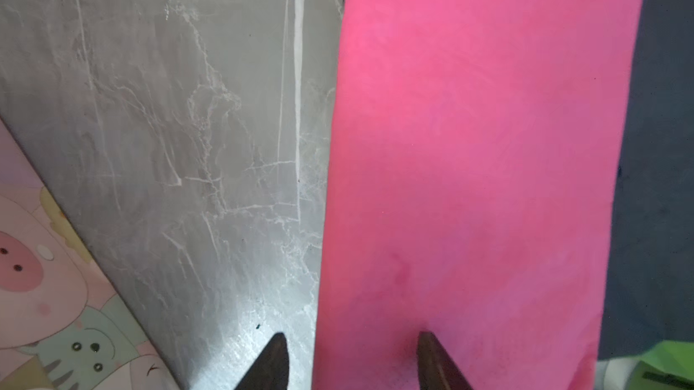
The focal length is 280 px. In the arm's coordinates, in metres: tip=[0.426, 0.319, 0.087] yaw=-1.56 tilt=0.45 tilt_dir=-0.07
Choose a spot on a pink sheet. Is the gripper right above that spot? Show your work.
Pink sheet: pixel (489, 34)
Going straight down, the gripper lands at: (349, 346)
Gap right in the image ≈ 0.051 m
Gap up in the image ≈ 0.101 m
Image right, in the arm's axes = (cos(yaw), sin(yaw)) = (cos(-1.56), sin(-1.56)) = (0.011, -1.000)
Image up, in the arm's axes = (-sin(yaw), cos(yaw)) = (1.000, 0.011)
Move = gap right * image right + gap up * image up = 0.051 * (0.011, -1.000) + 0.101 * (1.000, 0.011) = (0.102, -0.050) m
Goal = tip + move = (0.426, 0.319) + (0.102, -0.050) = (0.528, 0.269) m
Distance to move = sqrt(0.102^2 + (-0.050)^2) = 0.114 m
Lined up (within 0.02 m)? 0.114 >= 0.02, so no
